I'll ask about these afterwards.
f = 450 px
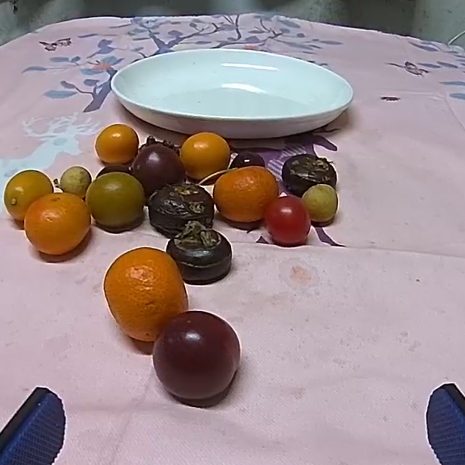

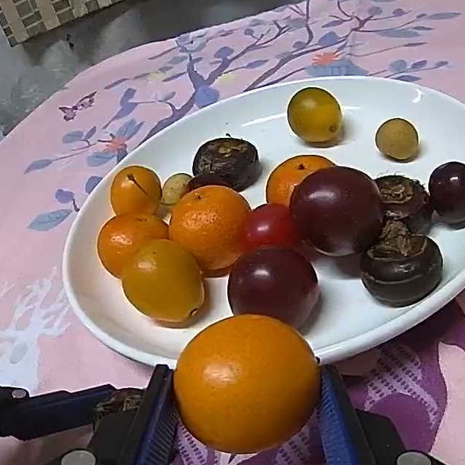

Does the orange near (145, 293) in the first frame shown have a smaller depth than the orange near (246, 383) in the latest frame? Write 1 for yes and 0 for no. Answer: 0
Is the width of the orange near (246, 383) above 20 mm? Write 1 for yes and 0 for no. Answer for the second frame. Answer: 1
